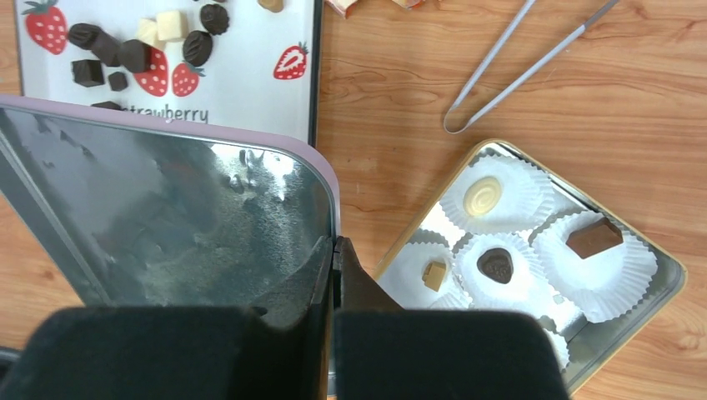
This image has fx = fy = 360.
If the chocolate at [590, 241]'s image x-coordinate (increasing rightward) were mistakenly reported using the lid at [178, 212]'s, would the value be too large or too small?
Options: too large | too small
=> too small
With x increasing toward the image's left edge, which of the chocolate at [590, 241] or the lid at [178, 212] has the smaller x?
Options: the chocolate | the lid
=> the chocolate
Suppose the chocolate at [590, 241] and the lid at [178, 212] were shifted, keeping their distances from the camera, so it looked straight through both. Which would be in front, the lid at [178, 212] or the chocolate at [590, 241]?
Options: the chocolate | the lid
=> the lid
